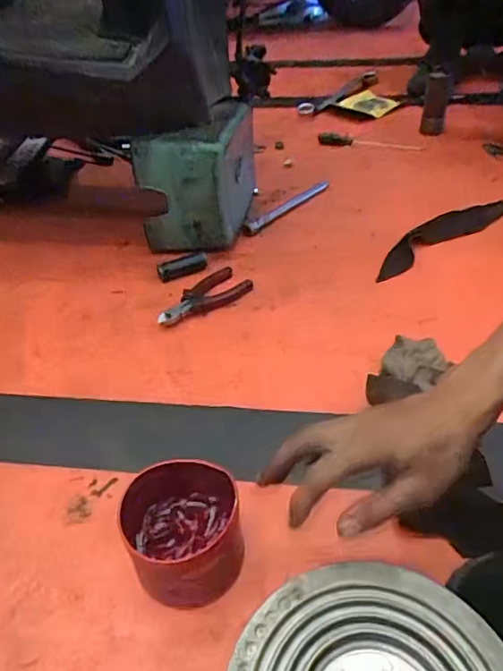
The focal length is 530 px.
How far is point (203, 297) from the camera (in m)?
0.765
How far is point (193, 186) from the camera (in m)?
0.834
